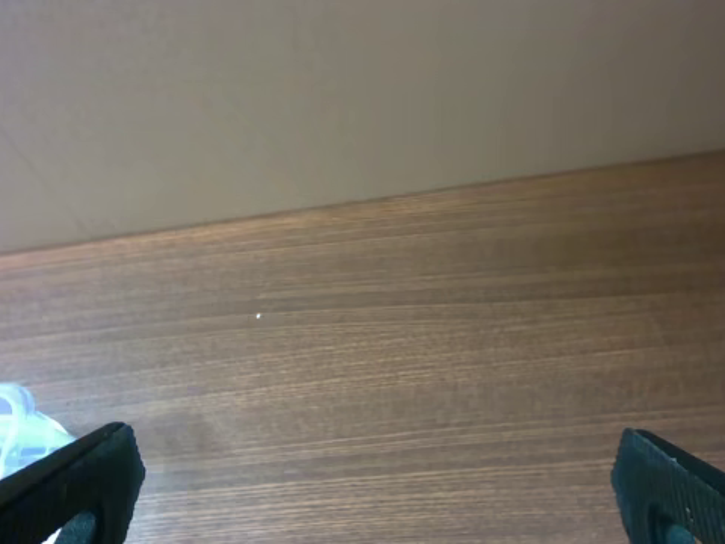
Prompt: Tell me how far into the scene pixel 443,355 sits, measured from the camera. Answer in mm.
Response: 363 millimeters.

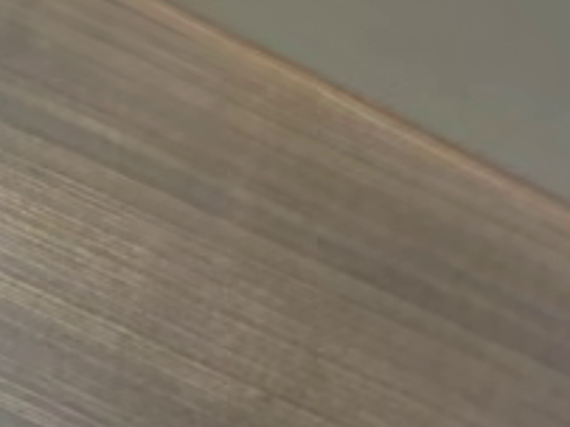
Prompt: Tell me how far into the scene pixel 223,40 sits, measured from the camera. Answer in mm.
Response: 491 millimeters.

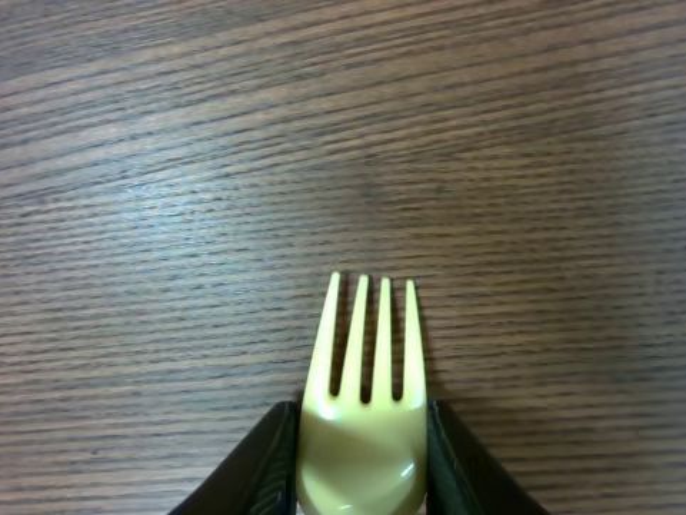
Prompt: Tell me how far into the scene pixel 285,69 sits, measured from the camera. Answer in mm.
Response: 101 millimeters.

